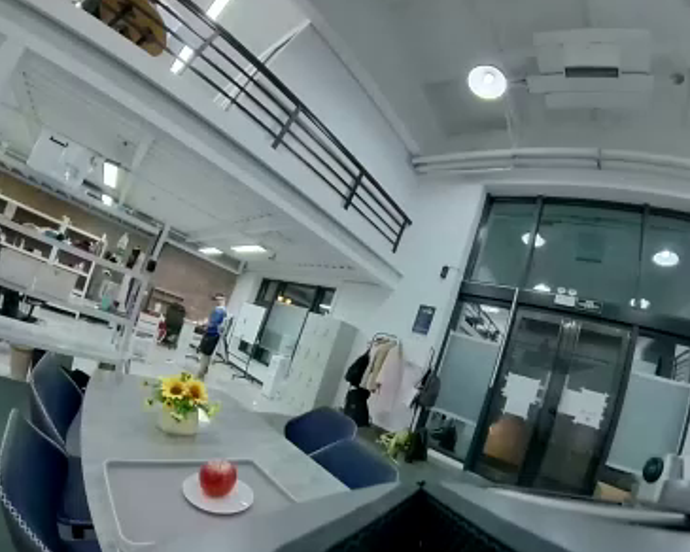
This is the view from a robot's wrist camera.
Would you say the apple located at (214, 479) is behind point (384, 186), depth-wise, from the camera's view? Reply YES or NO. NO.
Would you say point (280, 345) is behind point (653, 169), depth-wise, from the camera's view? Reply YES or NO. YES.
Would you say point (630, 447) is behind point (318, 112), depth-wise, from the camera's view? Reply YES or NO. NO.
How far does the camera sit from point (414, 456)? Approx. 10.3 feet.
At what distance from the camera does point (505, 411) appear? Approx. 10.2 feet.
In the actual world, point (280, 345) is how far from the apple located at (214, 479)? Approx. 18.1 feet.
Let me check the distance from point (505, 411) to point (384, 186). Approx. 13.0 feet.
